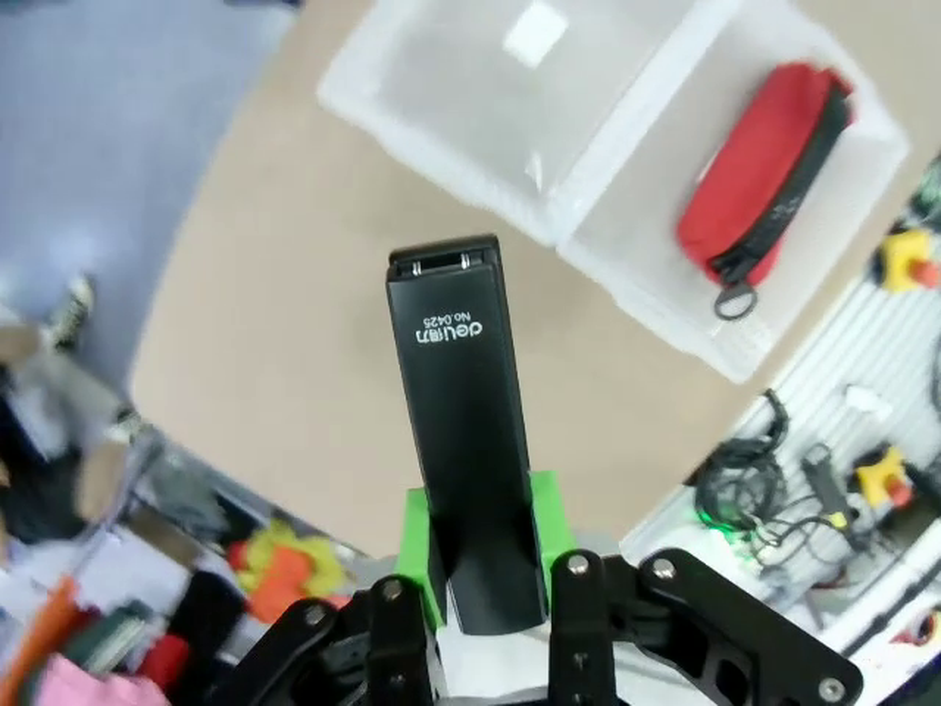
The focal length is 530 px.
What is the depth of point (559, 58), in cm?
39.7
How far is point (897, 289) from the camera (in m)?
0.540
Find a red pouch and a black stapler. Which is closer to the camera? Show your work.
Red pouch: at (765, 163), depth ≈ 35.9 cm
Black stapler: at (459, 414), depth ≈ 13.2 cm
Depths: 13.2 < 35.9
Closer: black stapler
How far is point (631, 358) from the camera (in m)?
0.512
